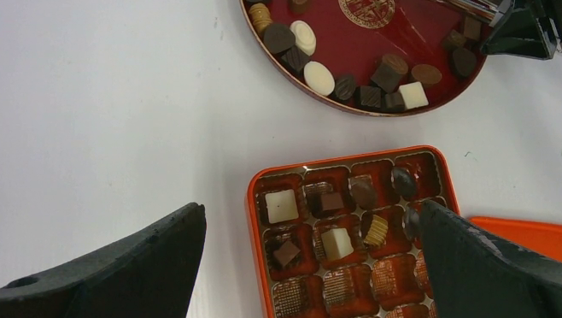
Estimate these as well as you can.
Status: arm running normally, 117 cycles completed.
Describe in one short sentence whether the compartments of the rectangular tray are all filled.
The tray is only partly filled, with some compartments empty.
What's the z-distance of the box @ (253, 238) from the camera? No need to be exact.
12 inches
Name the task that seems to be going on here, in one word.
Sorting
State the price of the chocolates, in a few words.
Can't tell from the photo
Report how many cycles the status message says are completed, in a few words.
117 cycles
